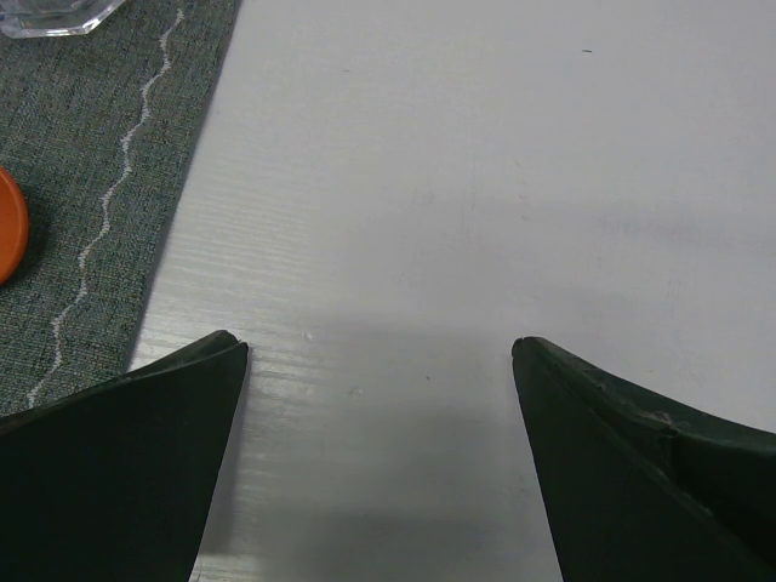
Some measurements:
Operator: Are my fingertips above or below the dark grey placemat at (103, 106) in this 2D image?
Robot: below
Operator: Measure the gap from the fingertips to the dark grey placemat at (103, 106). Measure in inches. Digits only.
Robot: 5.2
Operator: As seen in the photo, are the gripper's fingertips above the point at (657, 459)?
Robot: yes
